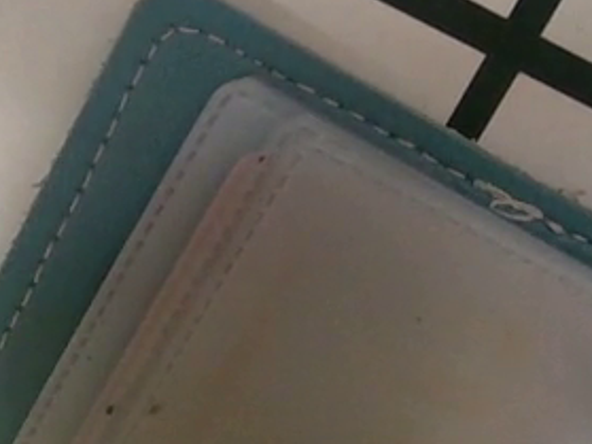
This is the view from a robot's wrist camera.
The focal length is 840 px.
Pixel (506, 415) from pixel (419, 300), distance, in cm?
1.7 centimetres
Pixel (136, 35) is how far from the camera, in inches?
3.3 inches
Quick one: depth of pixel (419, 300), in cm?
9.1 centimetres
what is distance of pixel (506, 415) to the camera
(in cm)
9.5 centimetres
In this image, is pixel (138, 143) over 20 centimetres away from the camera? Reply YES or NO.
NO
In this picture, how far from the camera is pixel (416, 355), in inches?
3.6 inches
